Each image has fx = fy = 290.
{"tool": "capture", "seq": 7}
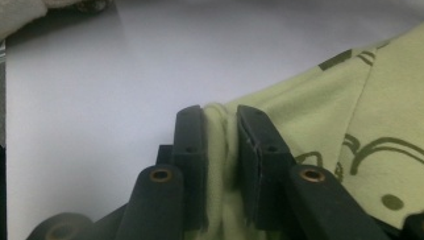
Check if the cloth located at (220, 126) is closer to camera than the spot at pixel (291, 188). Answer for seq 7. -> No
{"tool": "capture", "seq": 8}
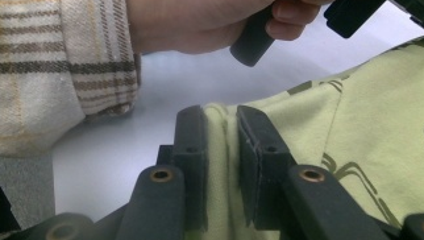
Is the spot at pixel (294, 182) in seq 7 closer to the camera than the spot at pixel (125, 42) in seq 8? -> Yes
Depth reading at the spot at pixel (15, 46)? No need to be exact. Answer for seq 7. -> Around 16 centimeters
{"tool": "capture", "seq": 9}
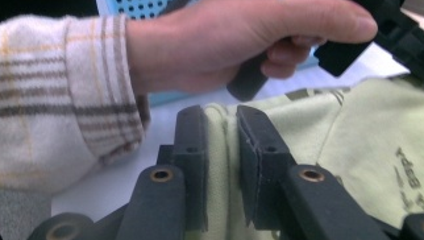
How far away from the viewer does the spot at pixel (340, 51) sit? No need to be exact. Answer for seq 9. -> Around 21 centimeters
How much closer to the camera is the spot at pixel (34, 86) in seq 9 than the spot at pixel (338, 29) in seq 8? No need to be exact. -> 3 centimeters
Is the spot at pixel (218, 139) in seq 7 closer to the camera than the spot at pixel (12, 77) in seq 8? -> Yes
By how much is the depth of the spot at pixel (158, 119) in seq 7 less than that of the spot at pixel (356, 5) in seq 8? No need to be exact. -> 6 centimeters
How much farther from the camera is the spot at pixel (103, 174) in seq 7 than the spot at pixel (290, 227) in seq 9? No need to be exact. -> 5 centimeters
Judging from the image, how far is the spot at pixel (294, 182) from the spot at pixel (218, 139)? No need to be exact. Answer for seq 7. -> Around 3 centimeters
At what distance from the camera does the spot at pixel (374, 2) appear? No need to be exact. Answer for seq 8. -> Around 19 centimeters
